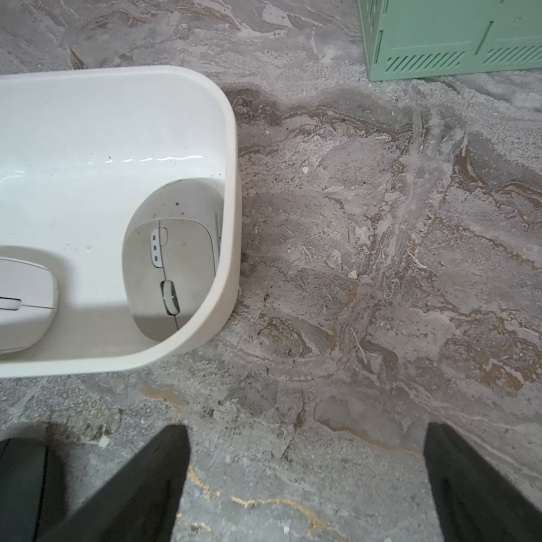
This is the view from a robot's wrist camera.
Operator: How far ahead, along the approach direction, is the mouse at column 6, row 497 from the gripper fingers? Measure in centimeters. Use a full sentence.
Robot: Along the tool axis, the mouse at column 6, row 497 sits beyond the tool tip by 2.8 cm.
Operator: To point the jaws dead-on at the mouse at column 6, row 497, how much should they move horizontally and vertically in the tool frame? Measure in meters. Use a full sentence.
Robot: To center the mouse at column 6, row 497 on the tool axis, the gripper moves 0.160 m left and 0.085 m down.
